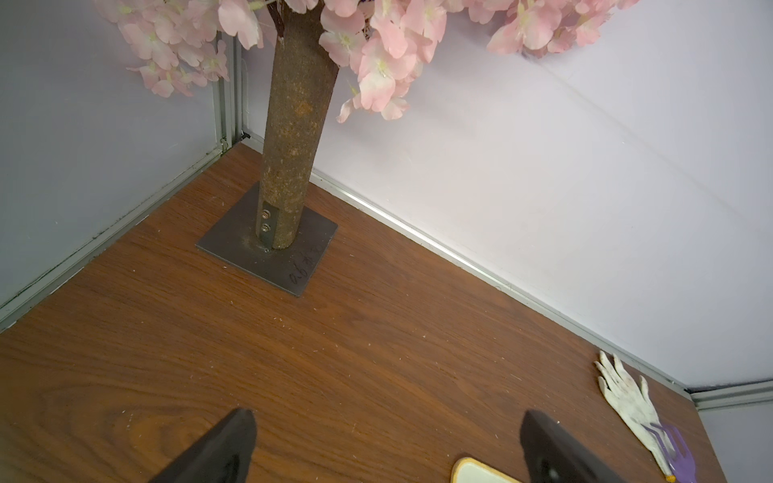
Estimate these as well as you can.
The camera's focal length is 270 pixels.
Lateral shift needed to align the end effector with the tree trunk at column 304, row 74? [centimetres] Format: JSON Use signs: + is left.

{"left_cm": 6.5}

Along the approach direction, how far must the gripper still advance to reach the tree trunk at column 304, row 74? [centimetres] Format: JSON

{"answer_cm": 18.9}

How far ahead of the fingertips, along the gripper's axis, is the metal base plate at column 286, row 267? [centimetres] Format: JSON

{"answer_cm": 27.0}

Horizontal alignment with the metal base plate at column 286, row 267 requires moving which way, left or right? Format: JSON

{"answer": "left"}

